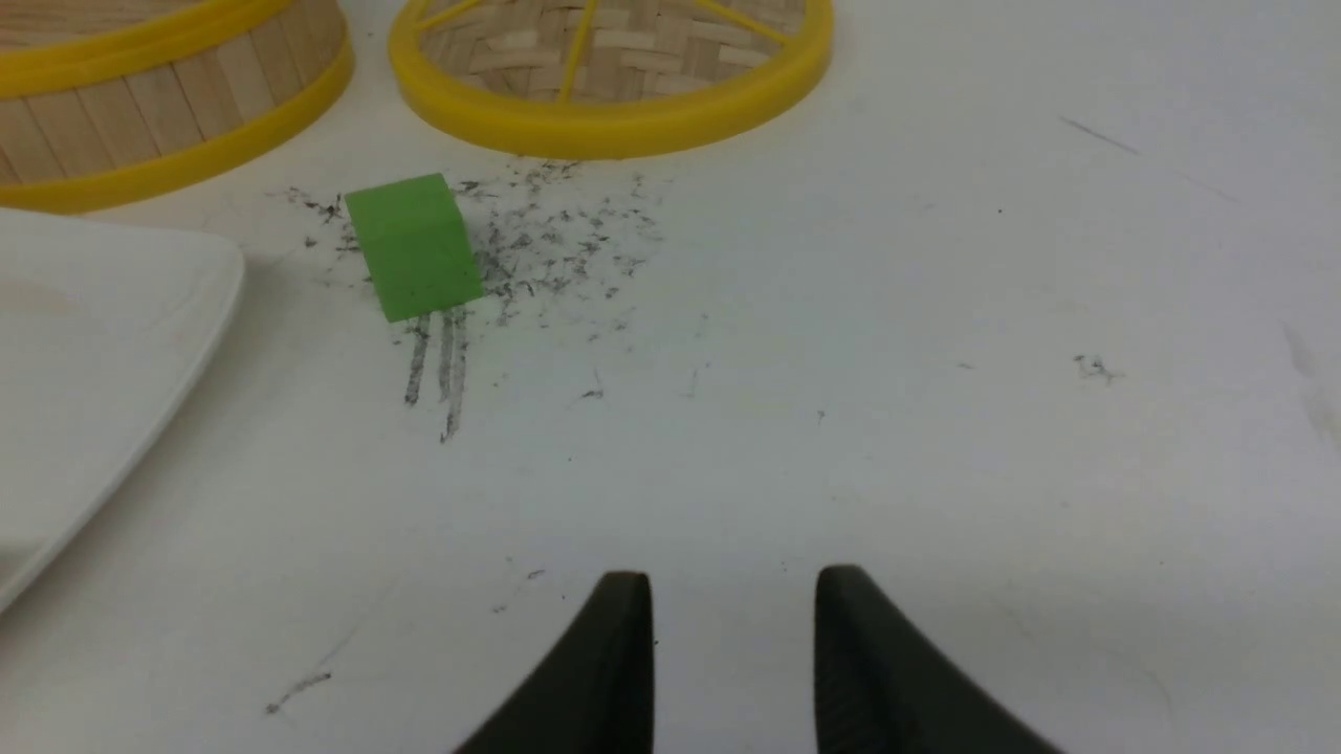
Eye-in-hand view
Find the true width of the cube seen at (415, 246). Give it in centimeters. My estimate is 3.6 cm.
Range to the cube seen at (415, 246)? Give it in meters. I'd estimate 0.325 m.
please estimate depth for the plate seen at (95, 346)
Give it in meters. 0.325 m, roughly.
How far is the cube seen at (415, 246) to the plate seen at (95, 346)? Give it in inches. Looks like 4.5 in.
